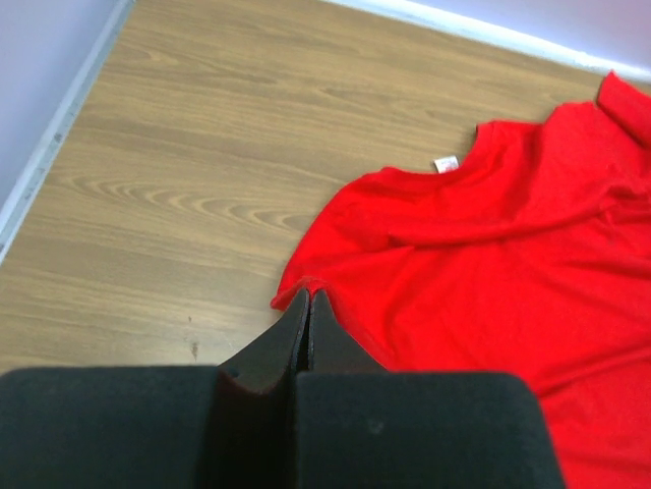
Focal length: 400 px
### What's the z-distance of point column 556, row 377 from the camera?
~36 centimetres.

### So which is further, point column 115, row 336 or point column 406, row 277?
Point column 406, row 277.

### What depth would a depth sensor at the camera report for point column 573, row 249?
~41 centimetres.

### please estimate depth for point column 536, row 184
~41 centimetres.

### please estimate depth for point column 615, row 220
~43 centimetres.

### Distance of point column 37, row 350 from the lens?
~31 centimetres.

